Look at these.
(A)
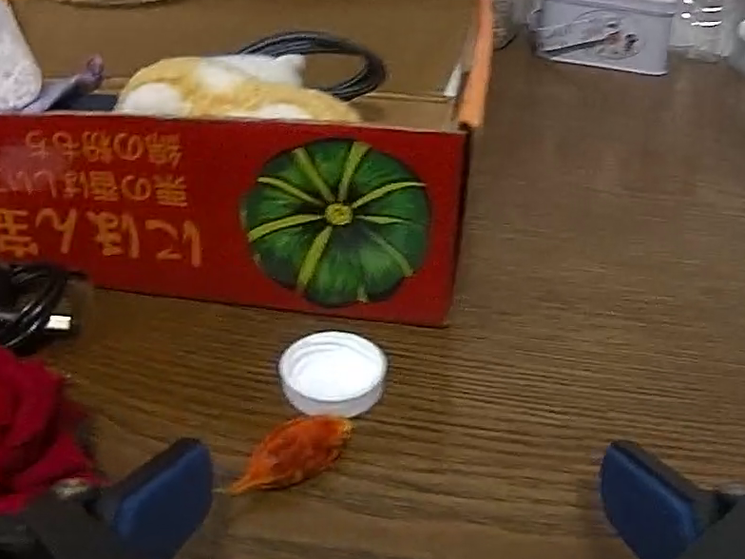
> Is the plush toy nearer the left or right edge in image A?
Left.
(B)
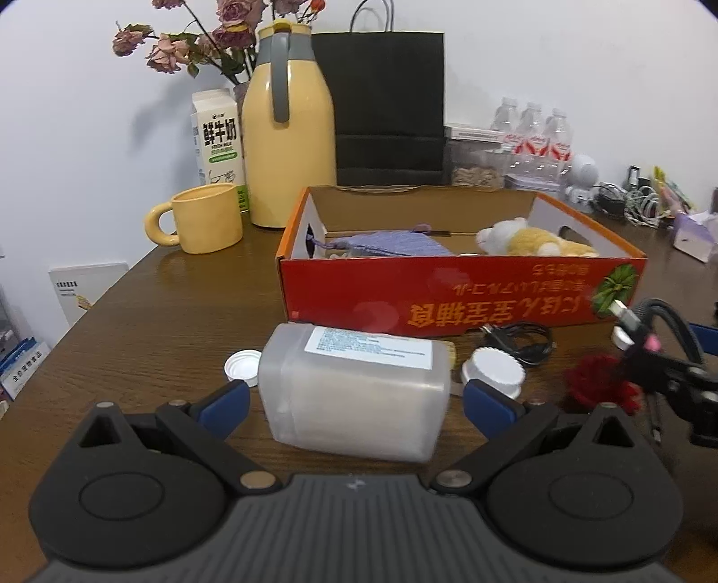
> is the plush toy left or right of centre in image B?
Right.
